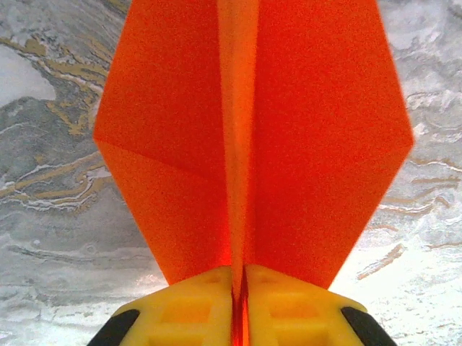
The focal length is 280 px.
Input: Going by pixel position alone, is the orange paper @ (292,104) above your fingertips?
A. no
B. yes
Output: B.
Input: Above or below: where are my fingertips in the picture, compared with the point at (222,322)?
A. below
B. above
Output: B.
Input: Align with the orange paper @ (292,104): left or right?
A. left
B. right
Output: B.
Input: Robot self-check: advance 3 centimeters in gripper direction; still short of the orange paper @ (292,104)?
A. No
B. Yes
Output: A.
